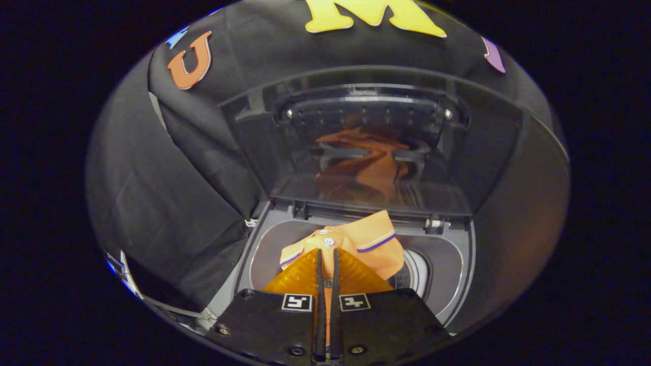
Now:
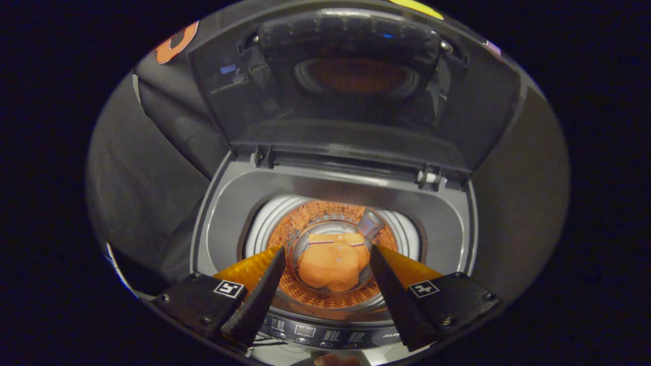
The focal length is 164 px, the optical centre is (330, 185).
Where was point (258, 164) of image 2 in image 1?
[295, 215]
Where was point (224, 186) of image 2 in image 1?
[266, 230]
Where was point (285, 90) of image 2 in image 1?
[317, 161]
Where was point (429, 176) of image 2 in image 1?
[434, 222]
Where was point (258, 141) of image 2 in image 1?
[294, 196]
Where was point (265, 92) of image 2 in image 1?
[300, 161]
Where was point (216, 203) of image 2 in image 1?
[259, 242]
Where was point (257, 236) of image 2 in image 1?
hidden
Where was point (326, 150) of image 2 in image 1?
[352, 207]
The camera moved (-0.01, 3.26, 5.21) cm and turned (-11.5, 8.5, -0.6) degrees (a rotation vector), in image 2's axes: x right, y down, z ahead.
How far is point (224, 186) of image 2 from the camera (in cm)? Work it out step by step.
Same point in image 1: (266, 230)
Lens distortion: too large to triangulate
Depth by eye ≈ 17.9 cm
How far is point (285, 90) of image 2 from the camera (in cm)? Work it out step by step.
Same point in image 1: (317, 161)
Lens distortion: too large to triangulate
Depth by eye ≈ 12.7 cm
